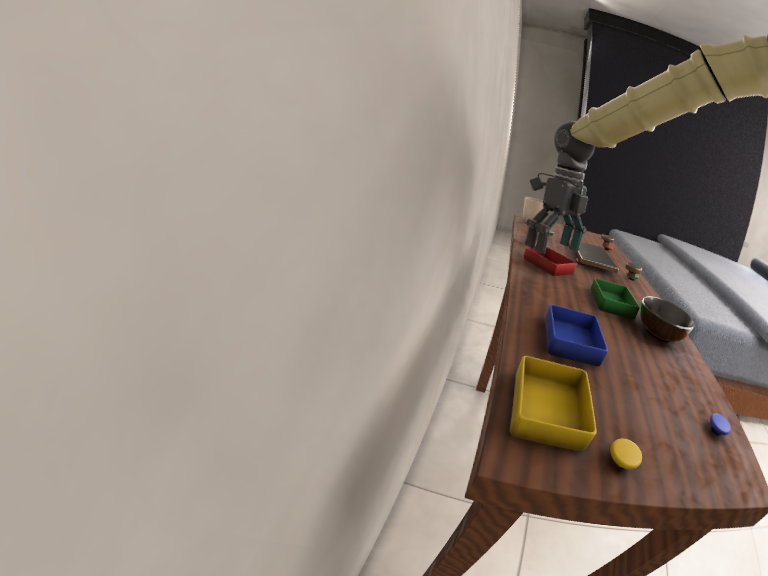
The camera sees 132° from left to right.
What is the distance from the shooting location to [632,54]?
6.543ft

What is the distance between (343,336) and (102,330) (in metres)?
0.171

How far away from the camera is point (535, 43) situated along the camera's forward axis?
2.928 metres

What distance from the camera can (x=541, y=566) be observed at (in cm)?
68.7

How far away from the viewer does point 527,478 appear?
222 millimetres

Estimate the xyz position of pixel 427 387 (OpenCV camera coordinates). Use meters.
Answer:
(0.112, 0.255, 0.826)

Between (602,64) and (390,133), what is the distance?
348.4cm

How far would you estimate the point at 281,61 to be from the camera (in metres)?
0.103

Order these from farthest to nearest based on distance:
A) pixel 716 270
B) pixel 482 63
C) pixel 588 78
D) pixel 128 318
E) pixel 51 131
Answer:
pixel 588 78, pixel 716 270, pixel 482 63, pixel 128 318, pixel 51 131

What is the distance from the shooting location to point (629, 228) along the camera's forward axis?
106.19 inches

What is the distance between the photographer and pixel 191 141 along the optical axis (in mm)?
81

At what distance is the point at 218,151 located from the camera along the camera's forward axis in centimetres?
9.2

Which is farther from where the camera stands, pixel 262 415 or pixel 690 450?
pixel 690 450

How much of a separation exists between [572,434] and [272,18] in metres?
0.338

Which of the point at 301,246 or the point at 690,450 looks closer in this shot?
the point at 301,246

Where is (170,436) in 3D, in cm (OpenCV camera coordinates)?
(-7.7, 5.4, 9.5)

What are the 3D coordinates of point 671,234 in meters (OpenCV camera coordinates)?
(2.955, -0.550, 2.506)

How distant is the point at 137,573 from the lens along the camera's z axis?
0.073 metres

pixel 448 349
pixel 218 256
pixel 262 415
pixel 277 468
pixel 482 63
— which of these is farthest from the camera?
pixel 448 349

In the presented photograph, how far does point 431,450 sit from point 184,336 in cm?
121.2

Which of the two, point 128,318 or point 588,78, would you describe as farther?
point 588,78

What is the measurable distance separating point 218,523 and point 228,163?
167 millimetres

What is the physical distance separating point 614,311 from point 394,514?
86.4 cm
